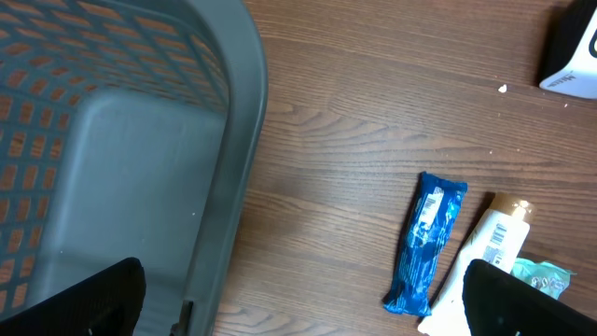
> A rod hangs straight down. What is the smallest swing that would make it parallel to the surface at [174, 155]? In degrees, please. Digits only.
90
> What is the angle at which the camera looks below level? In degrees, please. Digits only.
89
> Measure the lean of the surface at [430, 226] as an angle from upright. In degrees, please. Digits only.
81
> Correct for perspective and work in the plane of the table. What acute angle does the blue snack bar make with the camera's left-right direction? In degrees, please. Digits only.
72
